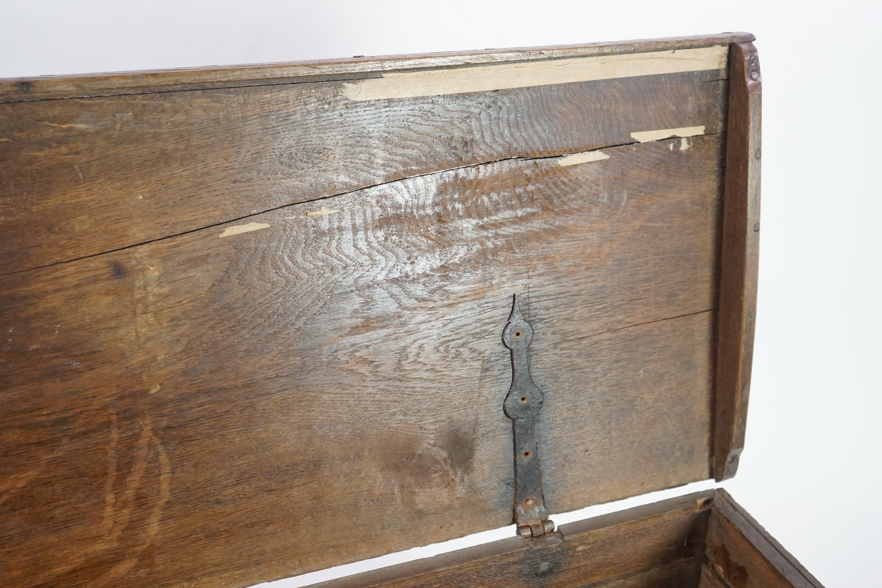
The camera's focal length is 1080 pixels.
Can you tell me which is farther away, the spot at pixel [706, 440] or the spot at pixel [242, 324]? spot at pixel [706, 440]
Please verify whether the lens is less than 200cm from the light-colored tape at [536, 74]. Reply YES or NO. YES
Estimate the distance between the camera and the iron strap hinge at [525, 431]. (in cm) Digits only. 123
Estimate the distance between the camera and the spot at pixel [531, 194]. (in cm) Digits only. 116
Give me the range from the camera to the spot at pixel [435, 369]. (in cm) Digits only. 118
